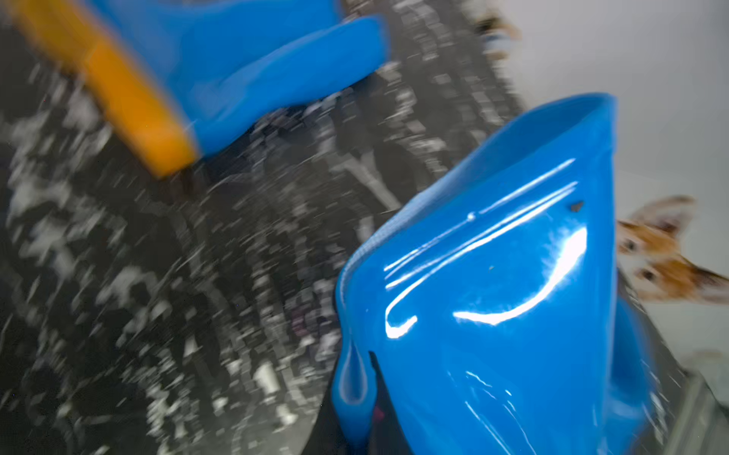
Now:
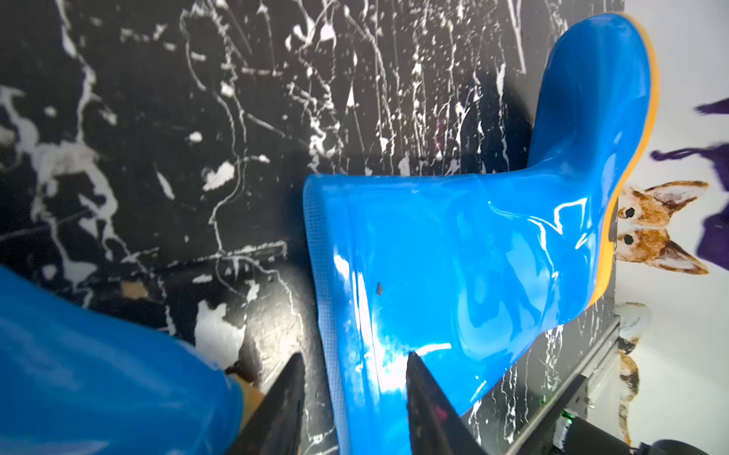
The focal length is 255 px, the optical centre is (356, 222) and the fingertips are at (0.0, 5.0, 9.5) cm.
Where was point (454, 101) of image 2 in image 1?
[311, 283]
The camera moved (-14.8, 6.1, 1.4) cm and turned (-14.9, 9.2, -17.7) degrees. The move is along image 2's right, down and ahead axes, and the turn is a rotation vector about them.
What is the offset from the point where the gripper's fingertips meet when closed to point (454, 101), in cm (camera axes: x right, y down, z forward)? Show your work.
In image 1: (311, 283)
Lens distortion: small
With the camera's turn undone = (311, 283) rotated by (14.9, -9.2, 17.7) degrees = (262, 194)
Shift in x = 262 - 454 = -192 px
Pixels from centre = 262 - 356 = -94 px
Depth = (focal length * move right - pixels from centre * move ahead) / shift = (255 * (-14.8) - (-94) * 1.4) / (-192) = (-3774 - (-131.6)) / (-192) = -3642.4 / (-192) = 19.0 cm
Right of the camera ~ 7.3 cm
Down from the camera ~ -8.5 cm
From the fingertips = (right, down, depth) - fingertips = (7.3, -8.5, 19.0) - (0.0, 5.0, 9.5) = (7.3, -13.5, 9.5) cm
Between the fingers? no
